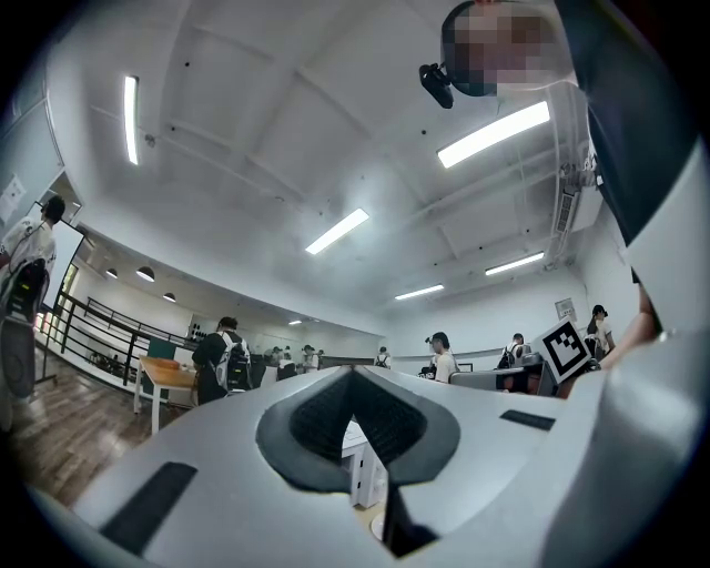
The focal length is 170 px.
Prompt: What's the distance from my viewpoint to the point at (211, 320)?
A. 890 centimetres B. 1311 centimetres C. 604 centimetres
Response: C

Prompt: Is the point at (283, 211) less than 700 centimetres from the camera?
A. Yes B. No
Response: A

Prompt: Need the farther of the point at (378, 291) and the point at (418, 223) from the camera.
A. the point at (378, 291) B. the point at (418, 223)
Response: A

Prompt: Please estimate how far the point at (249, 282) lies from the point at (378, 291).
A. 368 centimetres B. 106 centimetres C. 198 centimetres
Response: A

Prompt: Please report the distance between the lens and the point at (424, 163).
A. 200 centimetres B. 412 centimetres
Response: A

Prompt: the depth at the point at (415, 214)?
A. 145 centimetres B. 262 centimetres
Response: B

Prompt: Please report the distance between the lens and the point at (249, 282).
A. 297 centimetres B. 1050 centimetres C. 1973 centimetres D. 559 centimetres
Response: A

